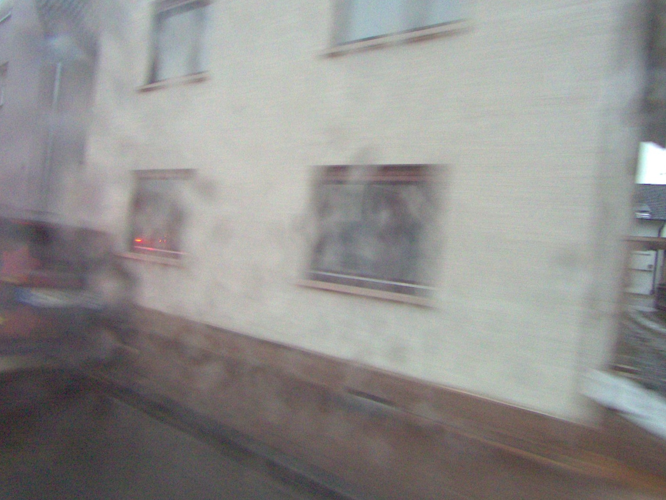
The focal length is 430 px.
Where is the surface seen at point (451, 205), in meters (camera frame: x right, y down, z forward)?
(1.19, -0.42, 4.38)

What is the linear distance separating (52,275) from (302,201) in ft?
9.43

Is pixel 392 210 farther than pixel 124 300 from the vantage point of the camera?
Yes

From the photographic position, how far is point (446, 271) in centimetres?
439

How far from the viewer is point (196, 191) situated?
6.23 metres

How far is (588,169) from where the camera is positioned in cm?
383

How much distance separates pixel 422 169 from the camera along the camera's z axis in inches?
182

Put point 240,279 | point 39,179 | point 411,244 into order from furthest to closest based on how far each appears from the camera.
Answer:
point 39,179 > point 240,279 > point 411,244

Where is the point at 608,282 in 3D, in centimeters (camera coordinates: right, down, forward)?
(237, 27, 379)

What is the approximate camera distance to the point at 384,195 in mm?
5407

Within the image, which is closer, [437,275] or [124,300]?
[124,300]

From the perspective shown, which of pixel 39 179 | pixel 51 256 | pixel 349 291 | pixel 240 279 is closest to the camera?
pixel 51 256

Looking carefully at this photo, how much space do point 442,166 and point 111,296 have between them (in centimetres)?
332

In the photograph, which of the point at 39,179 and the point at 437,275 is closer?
the point at 437,275

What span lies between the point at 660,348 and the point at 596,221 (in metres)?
12.3

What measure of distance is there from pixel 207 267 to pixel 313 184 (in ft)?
6.59

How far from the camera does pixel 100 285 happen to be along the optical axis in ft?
11.2

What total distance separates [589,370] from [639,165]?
1.68 metres

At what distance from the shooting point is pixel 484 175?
13.9 ft

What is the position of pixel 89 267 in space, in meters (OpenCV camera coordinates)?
(-1.94, 0.13, 3.35)

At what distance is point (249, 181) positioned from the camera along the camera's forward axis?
18.7 ft

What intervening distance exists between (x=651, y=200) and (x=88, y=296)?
48.8 m

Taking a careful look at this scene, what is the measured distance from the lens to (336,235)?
18.7ft
